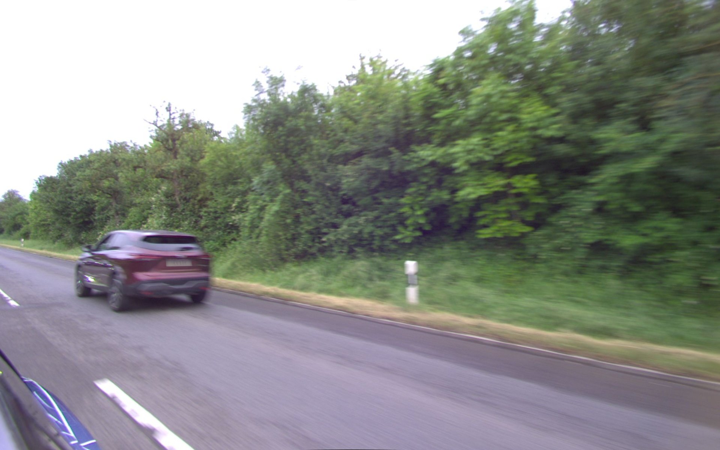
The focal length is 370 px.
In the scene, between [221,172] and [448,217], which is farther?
[221,172]

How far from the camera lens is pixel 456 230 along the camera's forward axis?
41.1 feet

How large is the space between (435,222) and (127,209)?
26.3 m

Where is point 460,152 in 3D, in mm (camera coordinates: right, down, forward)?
(3027, -1978, 10680)

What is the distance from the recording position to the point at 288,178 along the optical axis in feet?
50.4

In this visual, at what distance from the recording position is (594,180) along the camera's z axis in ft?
30.9

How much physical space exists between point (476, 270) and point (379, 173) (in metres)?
4.42

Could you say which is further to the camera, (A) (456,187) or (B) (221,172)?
(B) (221,172)

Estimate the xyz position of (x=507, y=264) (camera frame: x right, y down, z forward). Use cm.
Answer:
(409, 107, 998)

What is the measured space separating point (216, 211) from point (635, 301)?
723 inches

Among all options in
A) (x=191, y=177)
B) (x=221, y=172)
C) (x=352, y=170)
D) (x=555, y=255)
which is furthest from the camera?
(x=191, y=177)

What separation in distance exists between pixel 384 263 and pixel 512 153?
5098mm

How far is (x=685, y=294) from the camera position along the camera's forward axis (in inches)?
279

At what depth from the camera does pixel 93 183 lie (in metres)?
27.2

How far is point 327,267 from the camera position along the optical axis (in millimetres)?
12621

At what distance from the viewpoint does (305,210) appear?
540 inches

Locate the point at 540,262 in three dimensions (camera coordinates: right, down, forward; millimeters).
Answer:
(4941, 990, 9910)

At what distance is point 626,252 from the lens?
8349 mm

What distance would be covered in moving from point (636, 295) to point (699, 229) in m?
1.60

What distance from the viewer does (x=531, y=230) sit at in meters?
10.4

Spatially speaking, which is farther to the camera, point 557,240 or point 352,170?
point 352,170

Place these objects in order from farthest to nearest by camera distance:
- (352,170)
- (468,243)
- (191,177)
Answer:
(191,177) → (352,170) → (468,243)

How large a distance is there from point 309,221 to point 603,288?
9.60m
